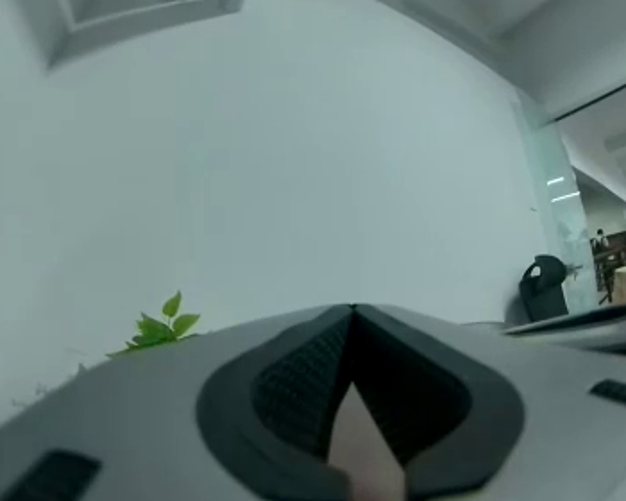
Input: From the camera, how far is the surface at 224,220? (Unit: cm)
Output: The distance from the camera to the surface at 224,220 is 65.7cm.
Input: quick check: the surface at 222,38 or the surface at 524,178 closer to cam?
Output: Measured from the camera, the closer of the surface at 222,38 and the surface at 524,178 is the surface at 222,38.
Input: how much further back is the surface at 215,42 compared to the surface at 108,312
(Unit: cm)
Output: Along the optical axis, the surface at 215,42 is offset behind the surface at 108,312 by 10.1cm.
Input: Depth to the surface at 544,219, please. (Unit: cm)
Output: The photo places the surface at 544,219 at a depth of 120.4cm.
